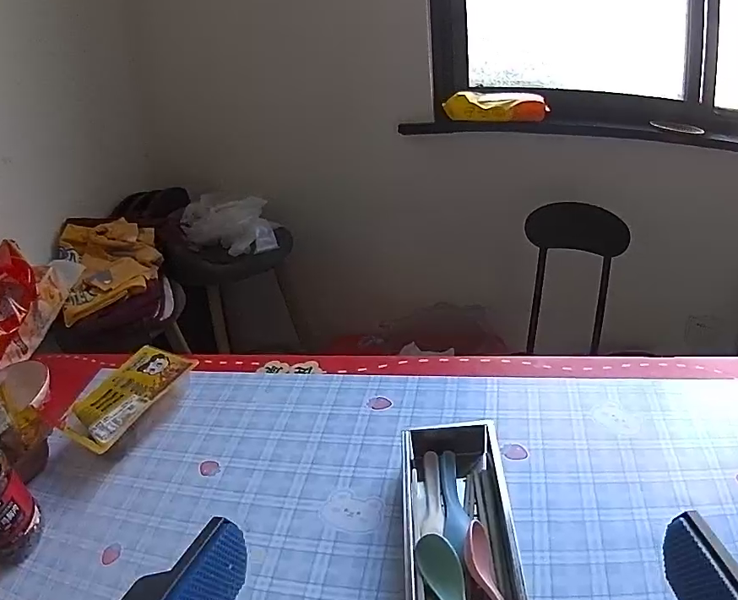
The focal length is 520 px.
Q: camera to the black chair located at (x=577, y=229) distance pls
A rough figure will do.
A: 112 centimetres
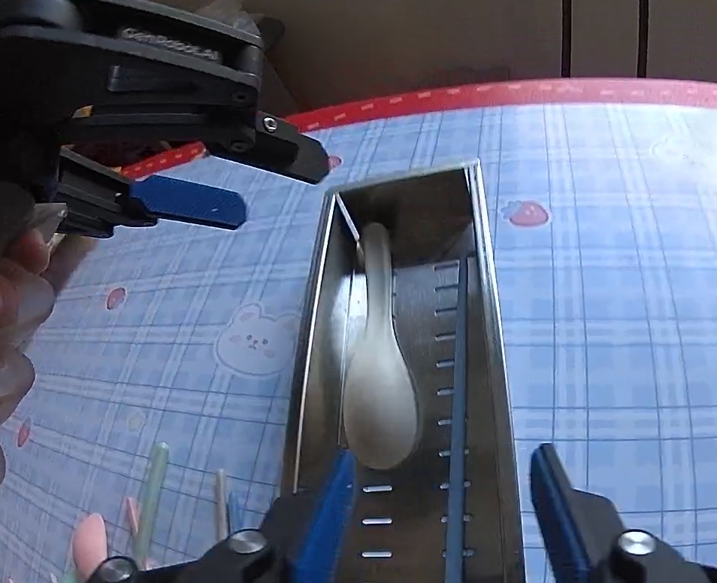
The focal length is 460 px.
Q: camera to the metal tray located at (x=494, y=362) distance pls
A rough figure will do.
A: 18 centimetres
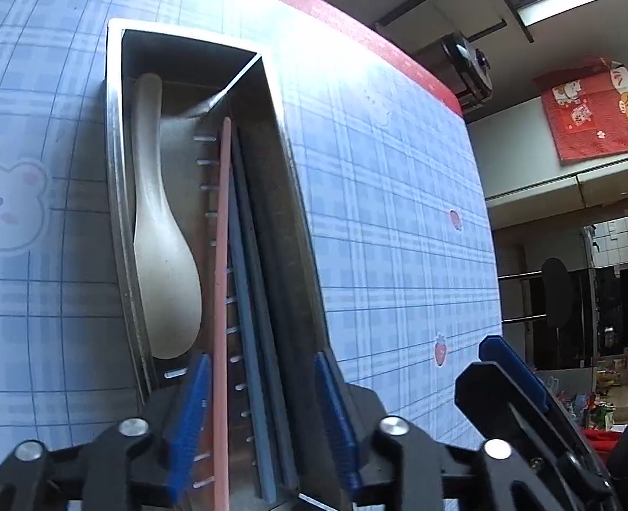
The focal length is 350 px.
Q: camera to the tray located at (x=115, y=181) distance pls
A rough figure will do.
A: 12 centimetres
